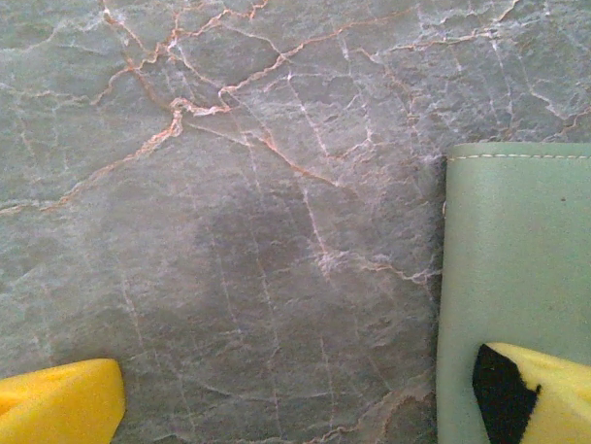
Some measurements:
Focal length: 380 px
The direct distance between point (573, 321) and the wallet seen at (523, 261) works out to 1.8 cm.
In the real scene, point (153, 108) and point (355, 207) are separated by 5.7 cm, point to point.
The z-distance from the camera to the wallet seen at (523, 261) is 9.1 cm.
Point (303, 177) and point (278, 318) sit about 3.7 cm from each other.
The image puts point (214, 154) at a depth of 9.7 cm.
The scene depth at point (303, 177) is 9.9 cm.
